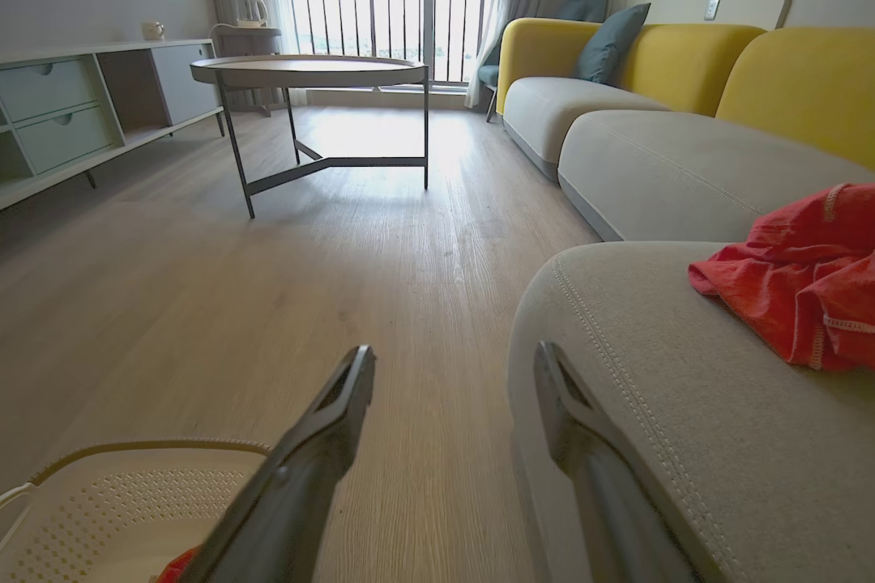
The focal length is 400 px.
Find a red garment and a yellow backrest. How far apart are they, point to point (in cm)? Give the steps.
Red garment: at (842, 280), depth: about 25.8 cm
Yellow backrest: at (849, 90), depth: about 98.8 cm
Difference across the image: about 91.9 cm
Depth difference = 98.8 - 25.8 = 73.0 cm
Distance = sqrt(difference across the image^2 + depth difference^2) = sqrt(91.9^2 + 73.0^2) = 117.4 cm
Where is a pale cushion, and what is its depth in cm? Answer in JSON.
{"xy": [809, 462], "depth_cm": 21.9}
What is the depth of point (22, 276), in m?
1.050
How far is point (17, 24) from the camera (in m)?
1.417
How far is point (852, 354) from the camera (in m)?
0.255
